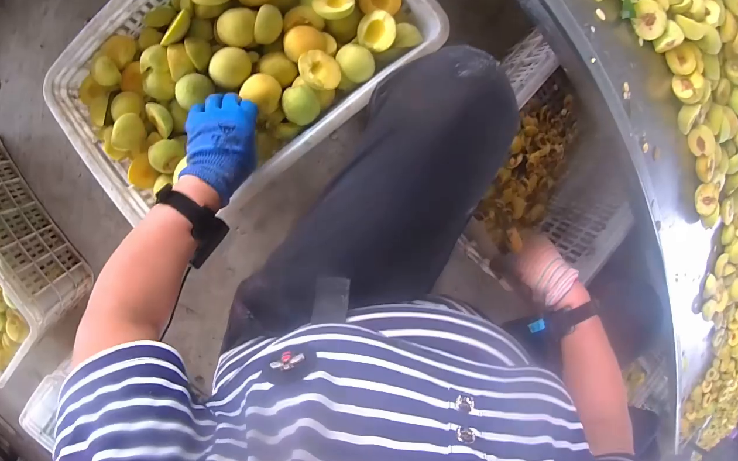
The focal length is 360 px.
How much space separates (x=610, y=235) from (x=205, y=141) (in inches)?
27.21

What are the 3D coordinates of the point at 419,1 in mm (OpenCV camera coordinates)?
(80, -311, 421)

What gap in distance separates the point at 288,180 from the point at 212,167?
0.359 metres

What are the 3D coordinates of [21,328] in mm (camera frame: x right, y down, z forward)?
(-663, 225, 438)

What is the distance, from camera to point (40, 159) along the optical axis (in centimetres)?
57.4

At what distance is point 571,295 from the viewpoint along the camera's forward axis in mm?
406

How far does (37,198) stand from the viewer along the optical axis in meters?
0.588

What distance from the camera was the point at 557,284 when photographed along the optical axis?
417mm

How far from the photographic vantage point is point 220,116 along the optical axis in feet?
1.256

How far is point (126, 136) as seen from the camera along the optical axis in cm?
40.9

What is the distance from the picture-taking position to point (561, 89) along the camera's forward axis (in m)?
0.782

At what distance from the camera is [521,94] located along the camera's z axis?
462 mm

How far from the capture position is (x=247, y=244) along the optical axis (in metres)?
0.748

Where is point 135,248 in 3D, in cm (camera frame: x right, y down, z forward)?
(-20.3, 2.1, 27.0)

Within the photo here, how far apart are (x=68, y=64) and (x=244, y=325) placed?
18.03 inches

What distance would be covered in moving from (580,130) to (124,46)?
40.18 inches
